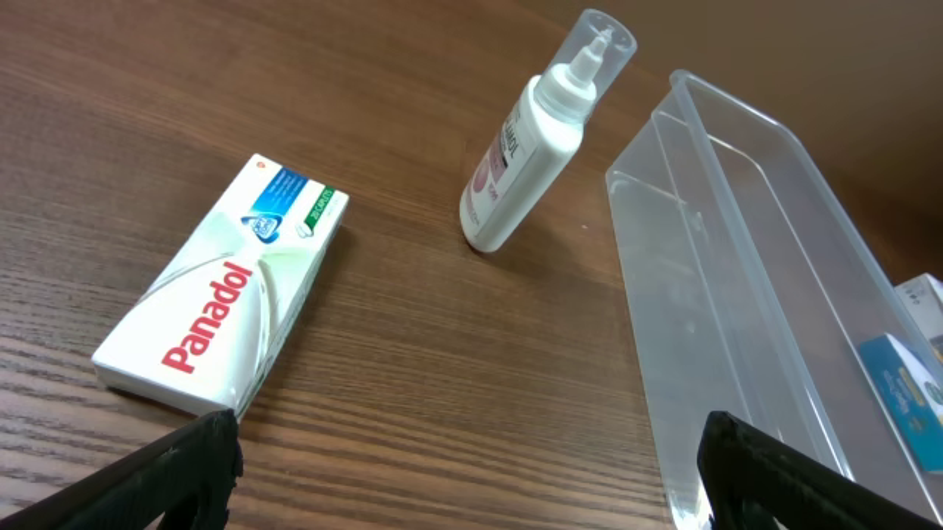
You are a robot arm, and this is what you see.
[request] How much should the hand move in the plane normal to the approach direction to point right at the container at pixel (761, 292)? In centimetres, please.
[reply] right 14.1 centimetres; down 4.1 centimetres
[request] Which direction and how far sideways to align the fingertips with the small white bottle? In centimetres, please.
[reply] right 3.1 centimetres
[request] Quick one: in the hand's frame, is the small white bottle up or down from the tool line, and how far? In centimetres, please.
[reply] up 2.1 centimetres
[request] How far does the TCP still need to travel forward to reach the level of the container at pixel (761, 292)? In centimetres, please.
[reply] 13.2 centimetres
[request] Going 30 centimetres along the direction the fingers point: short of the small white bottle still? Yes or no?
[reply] no
